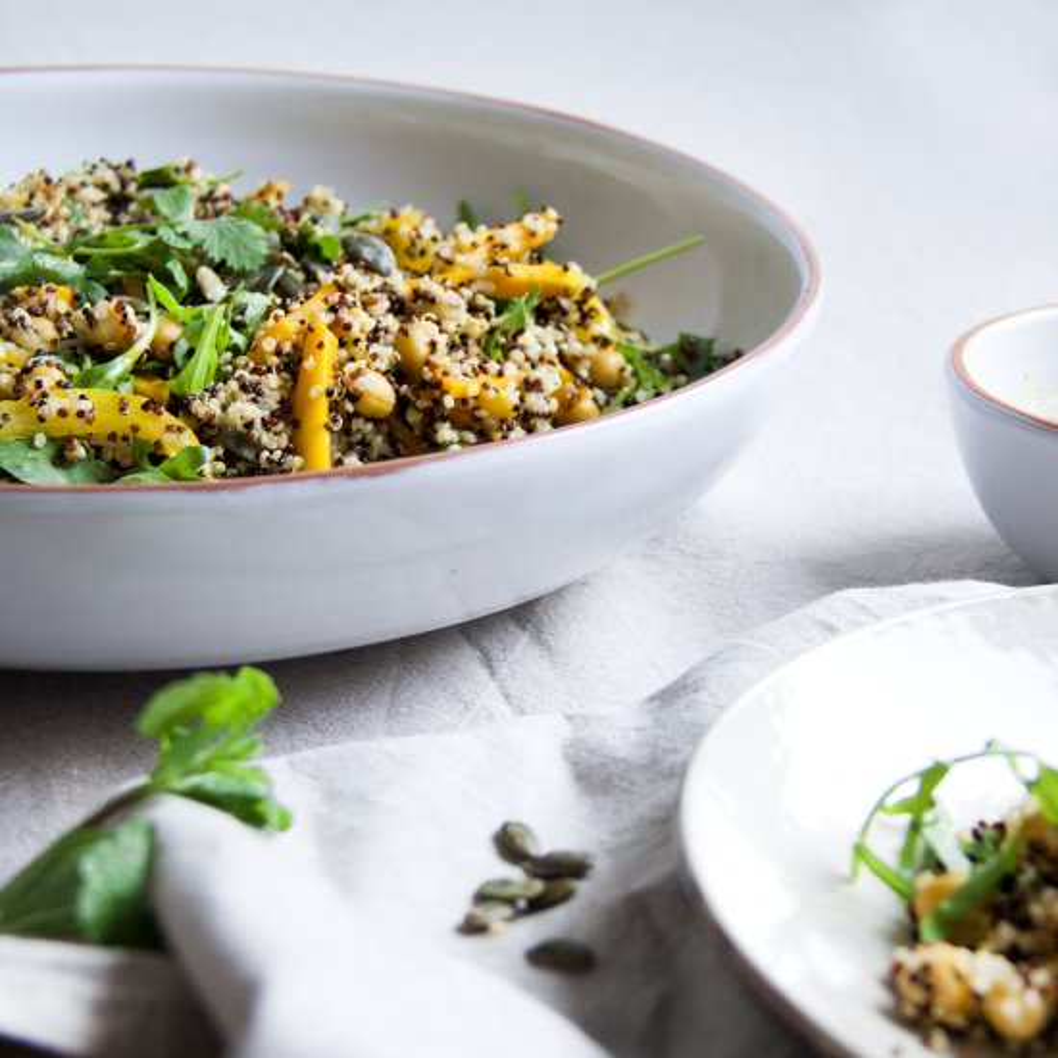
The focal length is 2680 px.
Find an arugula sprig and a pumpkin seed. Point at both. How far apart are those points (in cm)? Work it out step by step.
Arugula sprig: pixel (124, 358), depth ≈ 65.9 cm
Pumpkin seed: pixel (562, 957), depth ≈ 52.0 cm
Difference across the image ≈ 16.4 cm
Depth difference = 65.9 - 52.0 = 13.9 cm
Total distance = sqrt(difference across the image^2 + depth difference^2) = sqrt(16.4^2 + 13.9^2) = 21.5 cm
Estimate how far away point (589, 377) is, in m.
0.746
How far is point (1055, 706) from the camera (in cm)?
59.6
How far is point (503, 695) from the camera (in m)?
0.657
